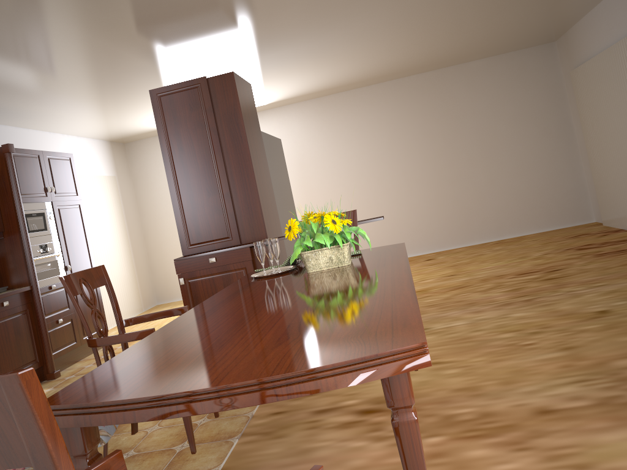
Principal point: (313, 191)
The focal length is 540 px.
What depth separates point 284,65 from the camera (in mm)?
5527

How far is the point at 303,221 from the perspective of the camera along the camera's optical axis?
2221 mm

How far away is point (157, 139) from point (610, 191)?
6.06 meters

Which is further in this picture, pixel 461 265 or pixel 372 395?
pixel 461 265

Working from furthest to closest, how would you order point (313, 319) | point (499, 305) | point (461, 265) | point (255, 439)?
point (461, 265) > point (499, 305) > point (255, 439) > point (313, 319)

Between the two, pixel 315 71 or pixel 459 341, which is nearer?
pixel 459 341

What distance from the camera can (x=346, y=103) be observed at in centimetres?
761

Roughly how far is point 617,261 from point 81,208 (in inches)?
201

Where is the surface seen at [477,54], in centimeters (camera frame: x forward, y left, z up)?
(701, -212, 177)

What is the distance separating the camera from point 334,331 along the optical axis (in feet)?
3.62

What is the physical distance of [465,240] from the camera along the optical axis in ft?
24.3

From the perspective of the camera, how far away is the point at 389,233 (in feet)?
24.8

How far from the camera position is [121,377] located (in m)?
1.09

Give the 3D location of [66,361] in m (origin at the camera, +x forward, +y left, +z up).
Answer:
(4.90, 2.24, -1.54)

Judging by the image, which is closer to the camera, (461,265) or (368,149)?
(461,265)

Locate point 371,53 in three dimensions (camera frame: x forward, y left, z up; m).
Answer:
(5.80, -0.63, 1.48)

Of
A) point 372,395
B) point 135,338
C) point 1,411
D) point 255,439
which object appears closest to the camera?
point 1,411

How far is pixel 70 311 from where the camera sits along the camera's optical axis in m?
5.08

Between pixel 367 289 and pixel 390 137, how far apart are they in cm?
620

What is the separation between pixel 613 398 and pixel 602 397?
0.14 feet

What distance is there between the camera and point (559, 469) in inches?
70.2

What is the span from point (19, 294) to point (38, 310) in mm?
218

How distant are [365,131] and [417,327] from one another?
669 centimetres
